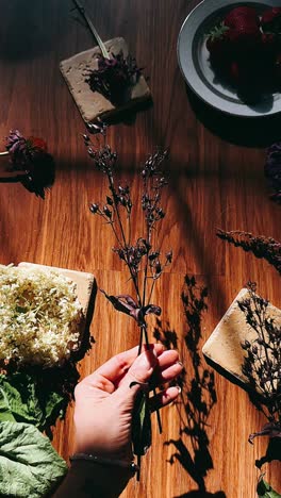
the red strawberry @ (243, 30) measured length: 1.9 inches
